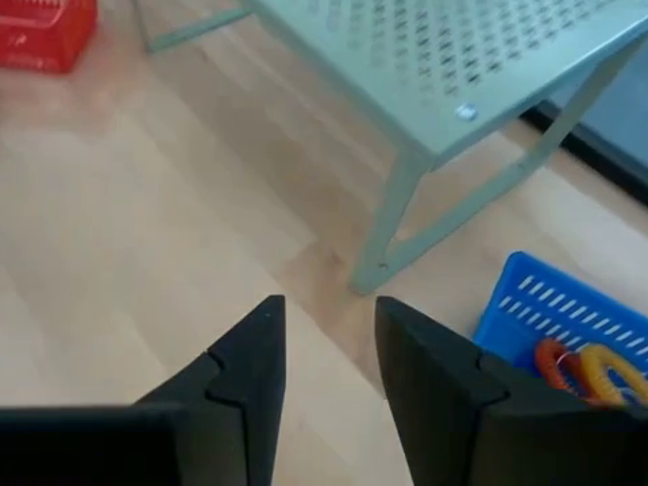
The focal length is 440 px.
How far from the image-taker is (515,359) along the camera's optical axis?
0.985ft

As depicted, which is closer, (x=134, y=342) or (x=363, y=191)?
(x=134, y=342)

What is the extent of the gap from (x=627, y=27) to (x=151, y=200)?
0.317 meters

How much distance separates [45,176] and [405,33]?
282 millimetres

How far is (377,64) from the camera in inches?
8.04

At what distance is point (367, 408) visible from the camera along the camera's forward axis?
0.275 metres

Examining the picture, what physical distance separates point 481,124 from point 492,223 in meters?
0.185

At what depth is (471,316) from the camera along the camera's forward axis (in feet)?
1.042

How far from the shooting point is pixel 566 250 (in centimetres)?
35.7

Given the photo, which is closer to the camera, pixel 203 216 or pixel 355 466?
pixel 355 466

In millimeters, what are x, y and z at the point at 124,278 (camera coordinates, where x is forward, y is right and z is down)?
(293, -137, 25)

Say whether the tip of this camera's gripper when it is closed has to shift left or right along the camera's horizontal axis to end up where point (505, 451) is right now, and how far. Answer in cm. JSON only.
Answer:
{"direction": "right", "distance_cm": 1.9}

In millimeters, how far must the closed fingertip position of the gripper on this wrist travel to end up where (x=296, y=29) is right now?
159

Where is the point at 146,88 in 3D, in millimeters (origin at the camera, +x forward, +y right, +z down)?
(383, -160, -139)

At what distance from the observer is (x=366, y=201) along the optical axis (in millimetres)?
354

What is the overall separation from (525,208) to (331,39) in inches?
9.50

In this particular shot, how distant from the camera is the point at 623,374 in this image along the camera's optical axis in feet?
0.923

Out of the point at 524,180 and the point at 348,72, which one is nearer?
the point at 348,72

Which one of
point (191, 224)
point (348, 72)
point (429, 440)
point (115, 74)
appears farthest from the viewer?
point (115, 74)

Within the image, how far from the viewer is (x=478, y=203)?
0.367 meters

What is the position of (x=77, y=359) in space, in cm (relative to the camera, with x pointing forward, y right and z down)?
(26.3, -15.4, 7.3)

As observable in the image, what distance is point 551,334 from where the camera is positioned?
1.000 ft

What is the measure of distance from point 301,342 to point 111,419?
0.262 m

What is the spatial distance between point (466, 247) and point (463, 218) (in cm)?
2.6

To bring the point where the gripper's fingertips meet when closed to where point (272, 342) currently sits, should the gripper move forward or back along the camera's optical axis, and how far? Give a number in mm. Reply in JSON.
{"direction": "back", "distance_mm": 31}

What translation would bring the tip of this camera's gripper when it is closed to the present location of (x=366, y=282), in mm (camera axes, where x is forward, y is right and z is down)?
(187, 25, 8)

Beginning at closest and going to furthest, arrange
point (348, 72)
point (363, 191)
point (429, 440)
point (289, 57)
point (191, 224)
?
1. point (429, 440)
2. point (348, 72)
3. point (191, 224)
4. point (363, 191)
5. point (289, 57)
